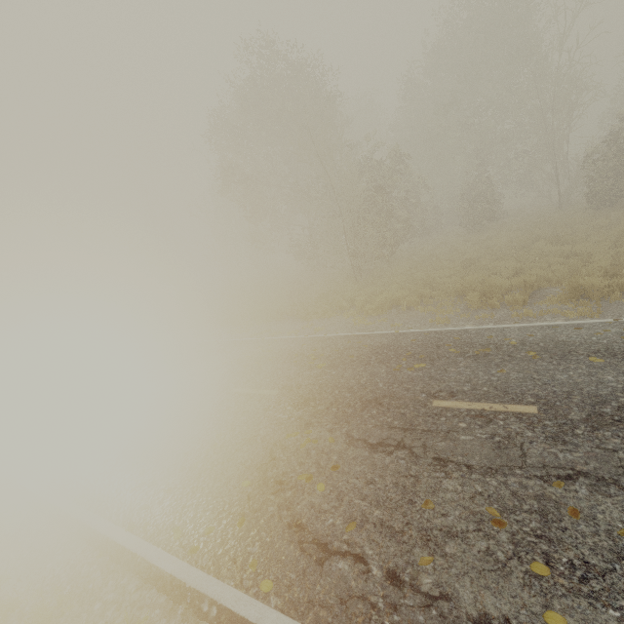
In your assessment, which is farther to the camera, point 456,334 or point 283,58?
point 283,58

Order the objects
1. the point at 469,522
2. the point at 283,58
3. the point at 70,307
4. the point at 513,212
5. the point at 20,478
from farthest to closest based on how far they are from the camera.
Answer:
1. the point at 70,307
2. the point at 513,212
3. the point at 283,58
4. the point at 20,478
5. the point at 469,522

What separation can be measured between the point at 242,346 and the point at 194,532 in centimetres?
751

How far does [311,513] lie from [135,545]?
2625 millimetres

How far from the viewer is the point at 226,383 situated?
8.60 m

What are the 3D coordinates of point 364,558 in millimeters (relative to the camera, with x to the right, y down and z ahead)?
(574, 2709, 3434)

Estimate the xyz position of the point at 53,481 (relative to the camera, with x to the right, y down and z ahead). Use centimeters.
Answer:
(-537, 351, 647)

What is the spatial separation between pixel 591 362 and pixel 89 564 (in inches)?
340

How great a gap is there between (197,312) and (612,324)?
19923 mm

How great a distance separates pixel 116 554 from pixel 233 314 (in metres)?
12.1

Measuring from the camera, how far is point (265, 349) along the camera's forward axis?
34.7ft

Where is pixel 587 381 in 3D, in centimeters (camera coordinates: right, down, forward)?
(445, 113, 504)

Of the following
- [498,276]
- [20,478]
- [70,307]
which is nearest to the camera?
[20,478]

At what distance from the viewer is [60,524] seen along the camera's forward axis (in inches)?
211

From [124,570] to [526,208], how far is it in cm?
3483

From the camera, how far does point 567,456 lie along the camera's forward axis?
388cm

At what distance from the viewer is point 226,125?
23172mm

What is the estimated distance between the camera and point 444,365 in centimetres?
664

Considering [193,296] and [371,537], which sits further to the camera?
[193,296]

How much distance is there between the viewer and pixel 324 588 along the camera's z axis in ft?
10.8

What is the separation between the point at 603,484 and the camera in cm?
346

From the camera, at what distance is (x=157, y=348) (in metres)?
14.6

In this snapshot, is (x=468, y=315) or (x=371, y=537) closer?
(x=371, y=537)
